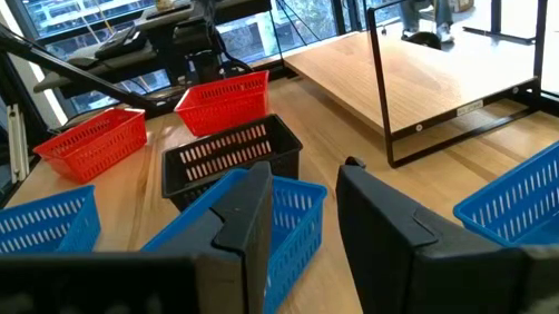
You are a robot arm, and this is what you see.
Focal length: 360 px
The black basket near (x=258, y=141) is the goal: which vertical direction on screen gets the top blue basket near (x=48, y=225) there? up
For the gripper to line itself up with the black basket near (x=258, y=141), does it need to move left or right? left
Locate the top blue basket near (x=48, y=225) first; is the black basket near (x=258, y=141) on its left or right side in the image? right
